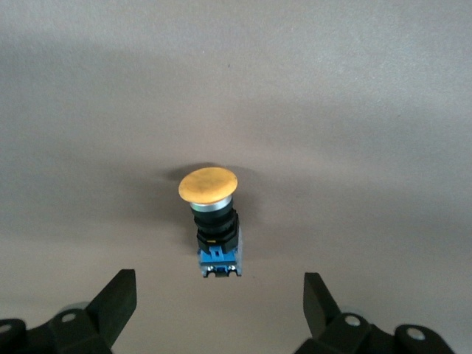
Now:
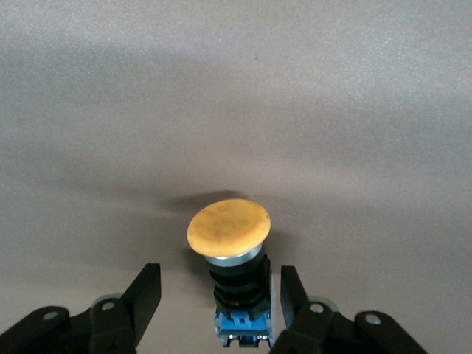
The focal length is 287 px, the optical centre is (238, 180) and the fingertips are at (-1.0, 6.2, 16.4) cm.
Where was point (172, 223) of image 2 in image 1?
[164, 186]
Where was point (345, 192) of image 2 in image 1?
[293, 164]
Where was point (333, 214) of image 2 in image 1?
[285, 181]
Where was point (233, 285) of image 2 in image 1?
[211, 226]
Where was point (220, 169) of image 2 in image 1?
[202, 146]
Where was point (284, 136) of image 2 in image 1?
[248, 122]
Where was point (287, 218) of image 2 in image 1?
[250, 183]
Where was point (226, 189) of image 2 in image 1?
[206, 161]
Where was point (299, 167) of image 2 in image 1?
[260, 146]
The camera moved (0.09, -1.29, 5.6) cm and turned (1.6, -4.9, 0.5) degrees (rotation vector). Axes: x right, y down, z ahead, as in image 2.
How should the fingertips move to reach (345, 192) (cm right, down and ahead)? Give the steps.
In image 1: (293, 164)
Lens distortion: small
Corrected for the turn = (293, 164) rotated by (-1.6, 4.9, -0.5) degrees = (319, 171)
Shift in x = 319 - 345 = -26 px
Pixels from centre = 319 - 238 = 81 px
Depth = (focal length × move right - pixels from centre × move ahead) / shift = (287 × 0.09 - 81 × 5.6) / (-26) = (25.83 - 453.6) / (-26) = -427.77 / (-26) = 16.5 cm
Right of the camera = (x - centre x) × depth / focal length = (345 - 238) × 16.5 / 287 = 6.2 cm
Down from the camera = (y - centre y) × depth / focal length = (192 - 180) × 16.5 / 287 = 0.7 cm
From the fingertips = (right, down, depth) - fingertips = (6.2, 0.7, 16.5) - (-1.0, 6.2, 16.4) = (7.2, -5.5, 0.1) cm
Would the fingertips close on that exact spot? no
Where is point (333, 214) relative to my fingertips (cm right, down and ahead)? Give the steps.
In image 1: (285, 181)
Lens distortion: small
Corrected for the turn = (285, 181) rotated by (-1.6, 4.9, -0.5) degrees = (311, 189)
Shift in y = 189 - 214 = -25 px
Pixels from centre = 189 - 180 = 9 px
Depth = (focal length × move down - pixels from centre × move ahead) / shift = (287 × (-1.29) - 9 × 5.6) / (-25) = (-370.23 - 50.4) / (-25) = -420.63 / (-25) = 16.8 cm
Right of the camera = (x - centre x) × depth / focal length = (333 - 238) × 16.8 / 287 = 5.6 cm
Down from the camera = (y - centre y) × depth / focal length = (214 - 180) × 16.8 / 287 = 2.0 cm
From the fingertips = (right, down, depth) - fingertips = (5.6, 2.0, 16.8) - (-1.0, 6.2, 16.4) = (6.6, -4.2, 0.4) cm
Would the fingertips close on that exact spot? no
